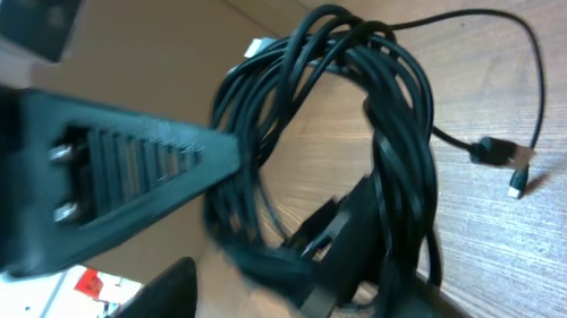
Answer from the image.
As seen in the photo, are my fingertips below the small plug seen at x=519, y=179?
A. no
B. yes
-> B
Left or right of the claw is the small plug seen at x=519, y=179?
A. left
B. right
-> B
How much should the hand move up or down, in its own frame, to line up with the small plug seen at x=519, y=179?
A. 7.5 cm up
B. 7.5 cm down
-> B
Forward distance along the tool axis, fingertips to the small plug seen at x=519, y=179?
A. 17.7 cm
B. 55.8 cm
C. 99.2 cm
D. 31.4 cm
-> A
